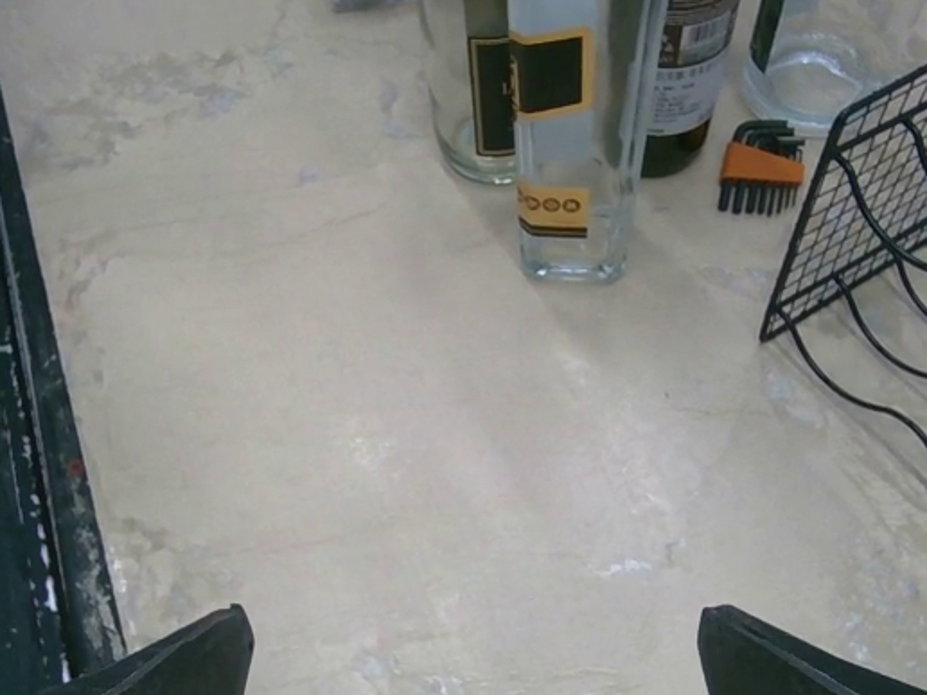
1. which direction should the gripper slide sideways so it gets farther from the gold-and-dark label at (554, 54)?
left
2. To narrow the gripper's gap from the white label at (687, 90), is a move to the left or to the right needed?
right
